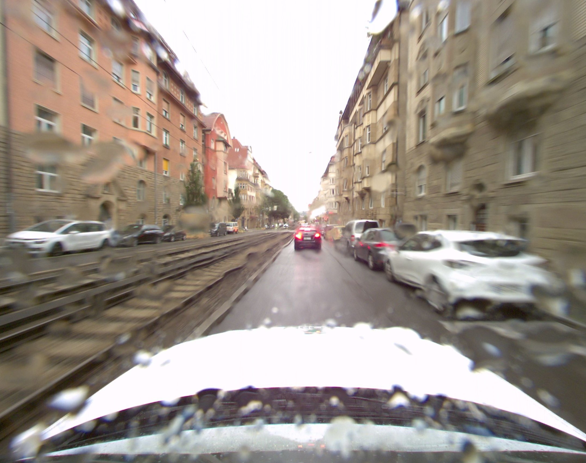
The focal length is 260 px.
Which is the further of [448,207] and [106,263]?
[448,207]

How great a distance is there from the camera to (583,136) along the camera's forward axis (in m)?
6.29

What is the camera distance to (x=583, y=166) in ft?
20.6

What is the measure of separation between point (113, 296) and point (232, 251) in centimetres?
950

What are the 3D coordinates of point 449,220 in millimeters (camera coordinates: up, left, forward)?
(519, -7619, 12564)

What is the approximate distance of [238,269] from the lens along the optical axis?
29.8 ft

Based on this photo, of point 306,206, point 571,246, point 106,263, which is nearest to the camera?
point 571,246

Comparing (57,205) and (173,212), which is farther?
(173,212)

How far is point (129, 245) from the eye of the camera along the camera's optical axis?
18429 mm

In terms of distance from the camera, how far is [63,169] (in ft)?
58.5

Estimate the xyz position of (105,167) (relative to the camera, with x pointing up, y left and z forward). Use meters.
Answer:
(5.08, 15.12, 21.51)

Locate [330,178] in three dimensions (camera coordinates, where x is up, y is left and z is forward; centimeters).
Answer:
(1404, -1015, 7044)

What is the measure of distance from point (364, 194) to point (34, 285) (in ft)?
93.5

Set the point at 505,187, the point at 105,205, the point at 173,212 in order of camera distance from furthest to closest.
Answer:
the point at 173,212, the point at 105,205, the point at 505,187

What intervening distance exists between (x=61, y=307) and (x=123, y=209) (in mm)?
21513

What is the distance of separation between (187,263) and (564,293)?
36.2 ft

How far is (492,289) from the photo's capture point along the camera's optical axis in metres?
4.03

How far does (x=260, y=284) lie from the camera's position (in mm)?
7300

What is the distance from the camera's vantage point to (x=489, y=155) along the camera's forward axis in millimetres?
9572

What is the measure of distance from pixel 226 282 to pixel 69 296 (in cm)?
343

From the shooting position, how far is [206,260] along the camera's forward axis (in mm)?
11675

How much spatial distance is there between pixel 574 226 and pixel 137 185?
30173 mm

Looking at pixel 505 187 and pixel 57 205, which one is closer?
pixel 505 187
